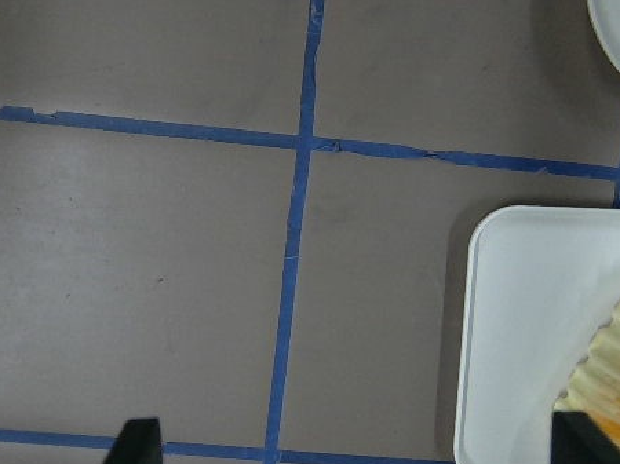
lateral offset of the plate @ (551, 271) from the gripper fingers?
(1) right: 172 mm
(2) left: 172 mm
-> 1
how far ahead along the gripper direction is the plate @ (551, 271)
(1) 857 mm
(2) 523 mm
(3) 195 mm
(4) 320 mm
-> 4
